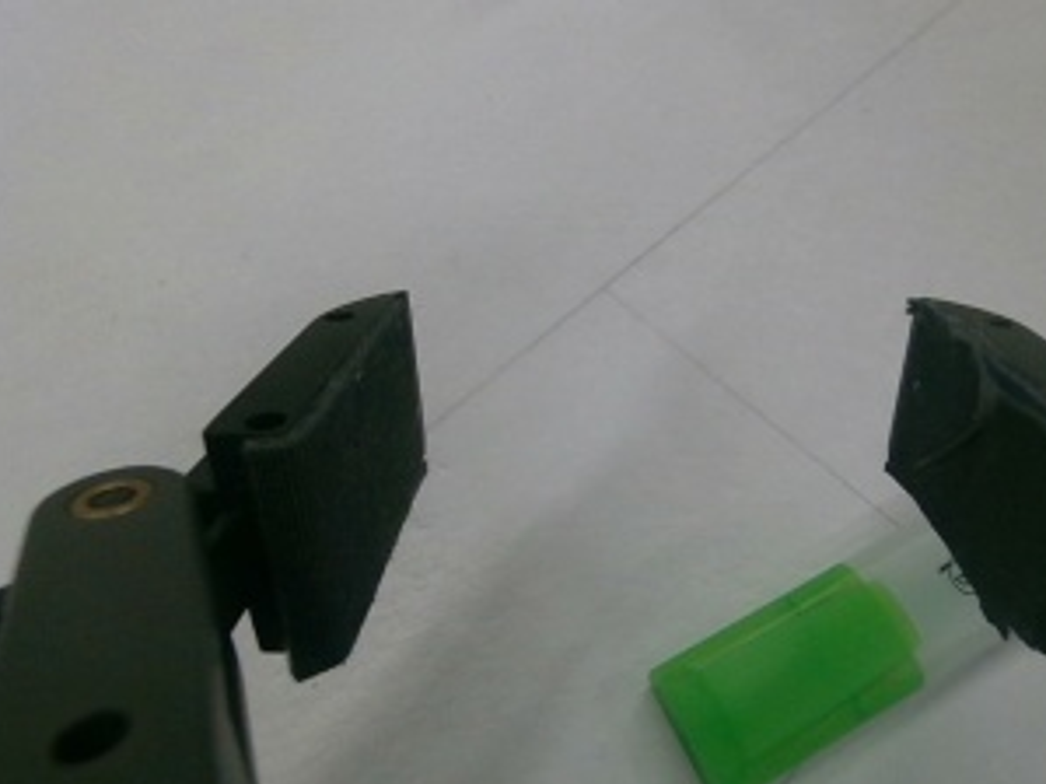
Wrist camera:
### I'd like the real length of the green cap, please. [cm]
4.4cm

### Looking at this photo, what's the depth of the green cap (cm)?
12.6cm

